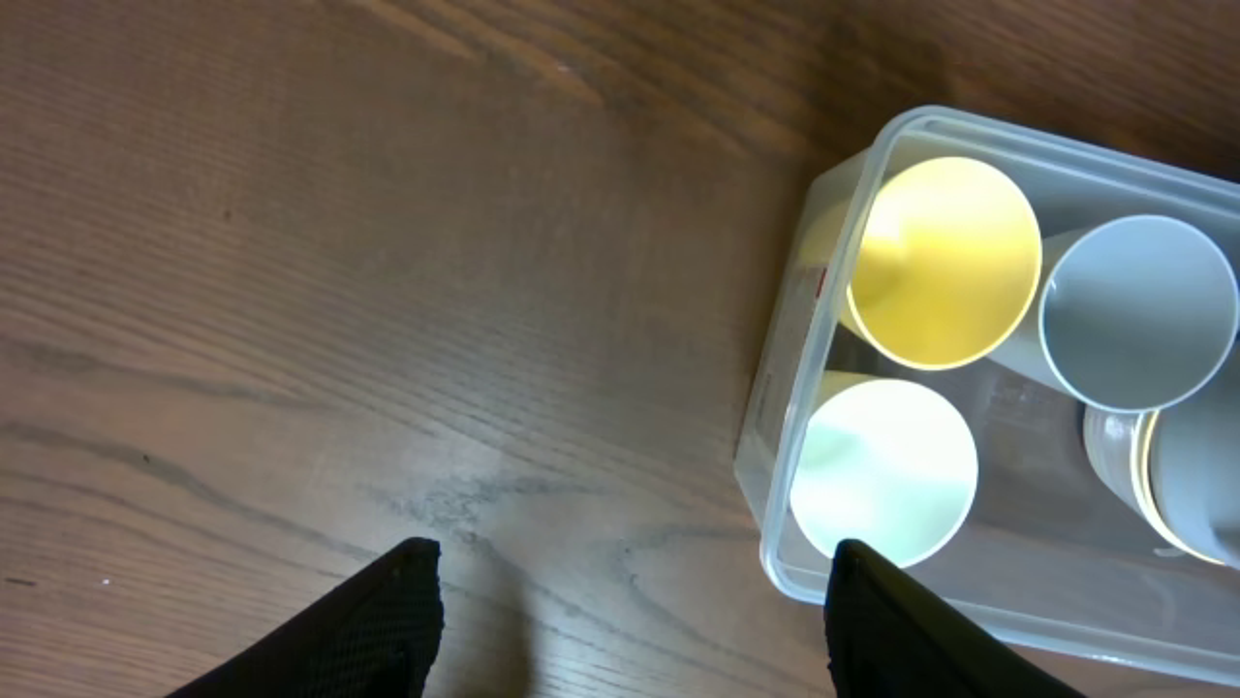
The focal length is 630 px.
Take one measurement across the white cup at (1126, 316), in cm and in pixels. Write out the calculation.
Physical span ~ 7.5 cm
Endpoints: (1087, 402), (1172, 219)
Apparent span = sqrt((1172 - 1087)**2 + (402 - 219)**2) = 202 px
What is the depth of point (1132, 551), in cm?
35.5
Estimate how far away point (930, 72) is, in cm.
30.7
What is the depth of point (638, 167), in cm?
30.5
